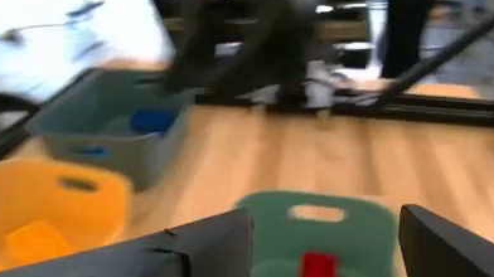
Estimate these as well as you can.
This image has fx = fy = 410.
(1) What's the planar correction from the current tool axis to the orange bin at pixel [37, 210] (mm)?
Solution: 265 mm to the left, 138 mm down.
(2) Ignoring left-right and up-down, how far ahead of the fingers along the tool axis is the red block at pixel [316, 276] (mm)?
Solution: 207 mm.
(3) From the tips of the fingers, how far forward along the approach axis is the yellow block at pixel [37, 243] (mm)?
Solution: 225 mm.
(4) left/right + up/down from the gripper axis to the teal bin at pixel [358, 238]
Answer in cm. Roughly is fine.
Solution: 5 cm to the right, 15 cm down.
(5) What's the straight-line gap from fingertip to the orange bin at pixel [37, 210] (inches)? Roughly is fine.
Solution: 16 in.
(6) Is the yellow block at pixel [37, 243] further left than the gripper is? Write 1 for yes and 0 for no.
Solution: 1
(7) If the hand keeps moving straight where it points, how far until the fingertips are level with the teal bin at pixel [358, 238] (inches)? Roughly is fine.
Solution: 9 in.
